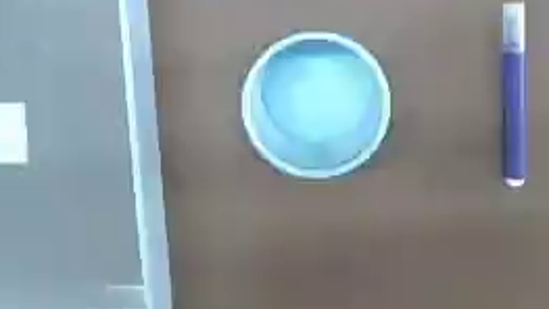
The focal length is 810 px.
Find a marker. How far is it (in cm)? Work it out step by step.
Position in the image: (516, 97)
Edges: (514, 3), (514, 186)
Apparent size = 186 - 3 = 183 px
True size ≈ 13.2 cm
Depth = focal length × true size / apparent size = 810 × 13.2 / 183 = 58.4 cm
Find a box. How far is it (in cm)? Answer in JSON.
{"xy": [138, 128], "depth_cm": 52.9}
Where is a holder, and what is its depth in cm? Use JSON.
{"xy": [314, 105], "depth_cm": 58.6}
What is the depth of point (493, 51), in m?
0.579
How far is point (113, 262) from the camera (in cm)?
61.0
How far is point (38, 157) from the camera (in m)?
0.599
